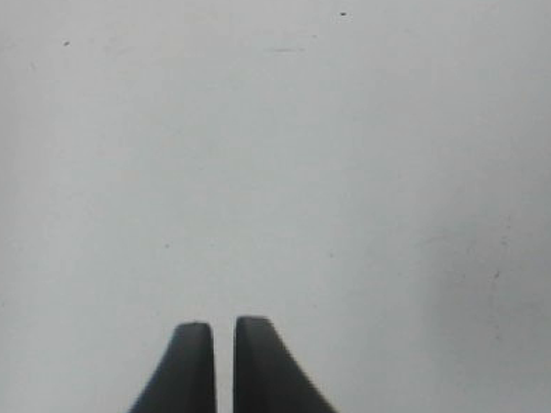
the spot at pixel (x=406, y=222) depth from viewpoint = 26.8 cm
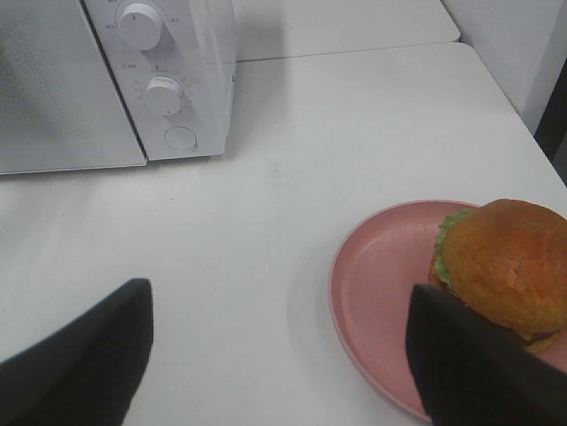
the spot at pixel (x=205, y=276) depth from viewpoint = 42.7 cm
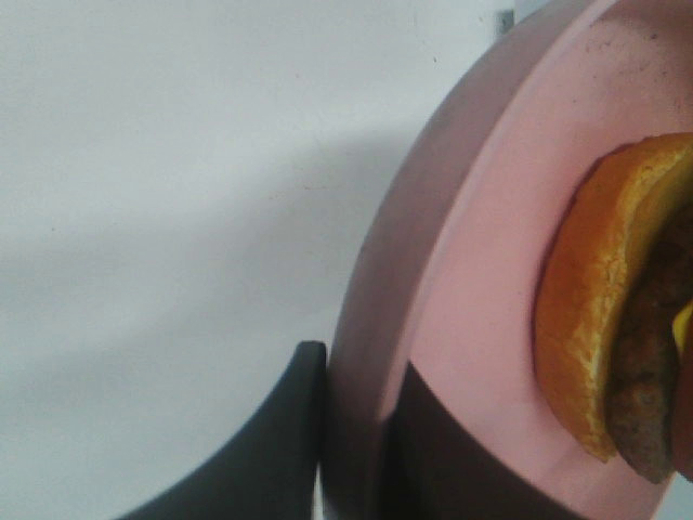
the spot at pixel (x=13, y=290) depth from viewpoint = 21.8 cm
